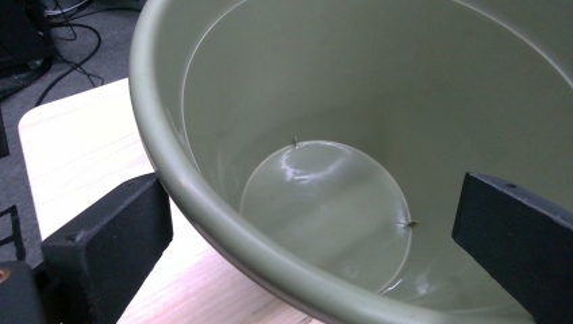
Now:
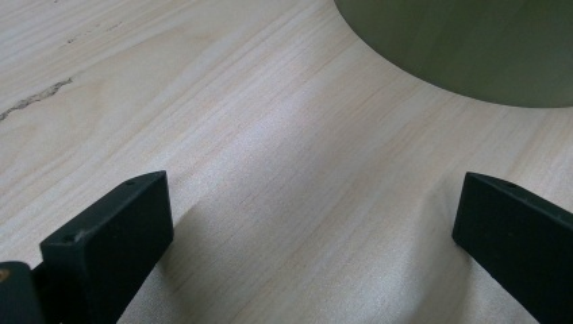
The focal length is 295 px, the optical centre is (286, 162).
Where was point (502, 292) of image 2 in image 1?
out of view
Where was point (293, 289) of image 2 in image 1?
out of view
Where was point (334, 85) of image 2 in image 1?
out of view
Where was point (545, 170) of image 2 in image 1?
out of view
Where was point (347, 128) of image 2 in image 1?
out of view
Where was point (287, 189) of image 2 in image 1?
out of view
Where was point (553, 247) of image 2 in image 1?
on the gripper
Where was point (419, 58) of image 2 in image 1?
out of view
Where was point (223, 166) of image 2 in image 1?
out of view
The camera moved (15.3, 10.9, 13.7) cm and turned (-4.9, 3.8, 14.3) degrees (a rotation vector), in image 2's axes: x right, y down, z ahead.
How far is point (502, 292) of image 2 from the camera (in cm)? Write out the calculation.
In image 1: out of view, so can't triangulate
Depth ≈ 8.9 cm
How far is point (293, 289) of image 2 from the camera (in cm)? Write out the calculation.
In image 1: out of view, so can't triangulate
Depth ≈ 8.9 cm
